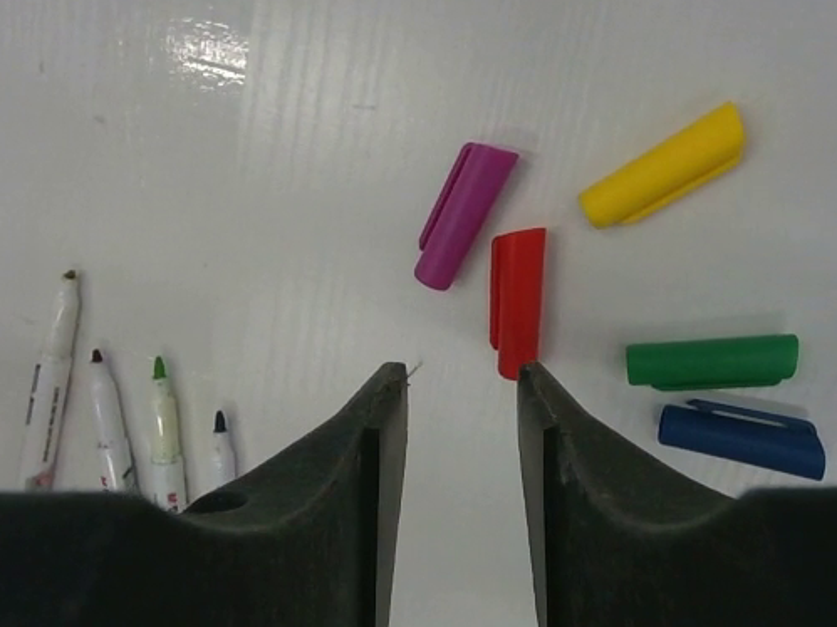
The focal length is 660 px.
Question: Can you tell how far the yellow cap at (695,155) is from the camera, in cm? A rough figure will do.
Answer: About 16 cm from the camera.

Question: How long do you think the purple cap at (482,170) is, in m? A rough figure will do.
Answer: Roughly 0.04 m at its longest.

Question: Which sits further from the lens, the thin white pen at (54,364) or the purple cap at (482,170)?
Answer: Probably the thin white pen.

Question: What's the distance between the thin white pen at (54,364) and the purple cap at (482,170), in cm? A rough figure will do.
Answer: Close to 16 cm.

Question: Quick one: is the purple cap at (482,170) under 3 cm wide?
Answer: Yes.

